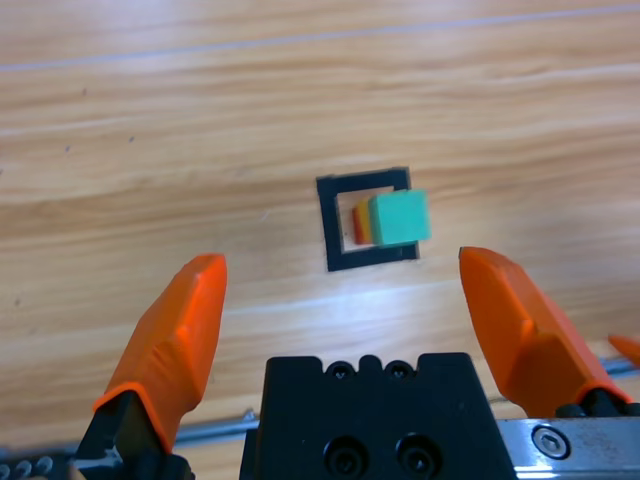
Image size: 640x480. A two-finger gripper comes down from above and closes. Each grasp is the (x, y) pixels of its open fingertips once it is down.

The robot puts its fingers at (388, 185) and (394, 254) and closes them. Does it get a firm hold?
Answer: Yes

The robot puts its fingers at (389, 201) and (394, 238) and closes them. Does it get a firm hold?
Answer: No

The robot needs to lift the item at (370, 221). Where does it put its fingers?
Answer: [[387, 182], [397, 257]]

